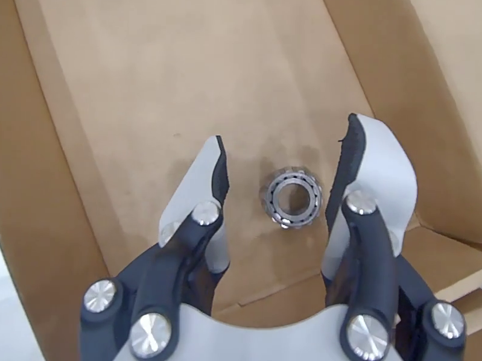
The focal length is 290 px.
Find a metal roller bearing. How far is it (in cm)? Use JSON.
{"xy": [291, 195], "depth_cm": 18.2}
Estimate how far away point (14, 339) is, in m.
0.183
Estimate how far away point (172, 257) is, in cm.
7.6
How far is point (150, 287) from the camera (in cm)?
6.8
